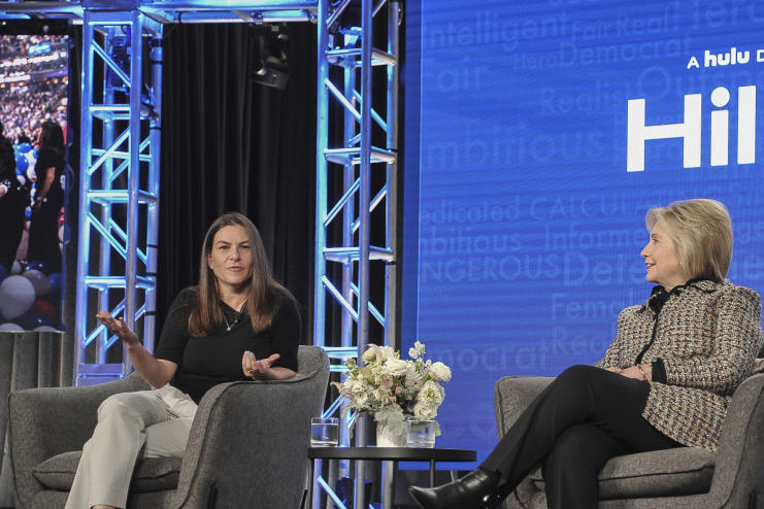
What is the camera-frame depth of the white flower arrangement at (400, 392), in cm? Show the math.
Opposite edges: (335, 384), (446, 384)
Real size across the line of sight ≈ 29.3 cm
Size in the image = 446 − 335 = 111 px
Focal length ≈ 2350 px
Distance from the camera = focal length × real size / size in the image = 2350 × 29.3 / 111 = 620.3 cm
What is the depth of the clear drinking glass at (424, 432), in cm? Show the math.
Opposite edges: (405, 433), (439, 433)
Real size across the line of sight ≈ 9.2 cm
Size in the image = 439 − 405 = 34 px
Distance from the camera = focal length × real size / size in the image = 2350 × 9.2 / 34 = 635.9 cm
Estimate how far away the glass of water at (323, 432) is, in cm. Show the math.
Opposite edges: (310, 432), (339, 432)
Real size across the line of sight ≈ 7.8 cm
Size in the image = 339 − 310 = 29 px
Distance from the camera = focal length × real size / size in the image = 2350 × 7.8 / 29 = 632.1 cm
